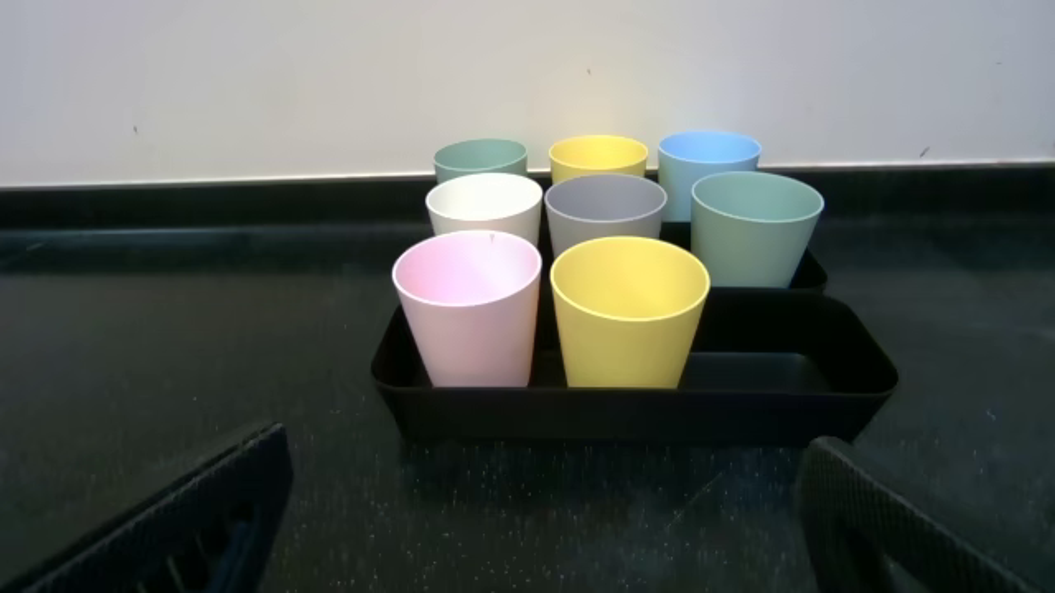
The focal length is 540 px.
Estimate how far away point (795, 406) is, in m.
0.254
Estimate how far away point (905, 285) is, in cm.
39.9
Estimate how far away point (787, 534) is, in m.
0.235
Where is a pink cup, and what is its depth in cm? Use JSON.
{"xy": [467, 274], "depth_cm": 30.6}
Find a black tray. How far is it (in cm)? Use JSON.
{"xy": [767, 351], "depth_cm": 33.4}
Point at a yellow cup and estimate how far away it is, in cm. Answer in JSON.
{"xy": [632, 282], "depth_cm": 29.8}
